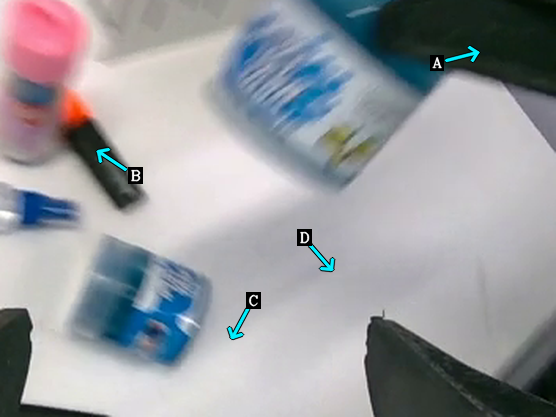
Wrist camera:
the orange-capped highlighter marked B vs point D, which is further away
point D
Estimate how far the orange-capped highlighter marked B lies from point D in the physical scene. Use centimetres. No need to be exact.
21 centimeters
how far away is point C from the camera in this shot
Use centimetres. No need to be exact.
44 centimeters
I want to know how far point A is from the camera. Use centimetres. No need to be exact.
18 centimeters
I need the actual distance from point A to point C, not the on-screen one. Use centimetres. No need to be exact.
31 centimeters
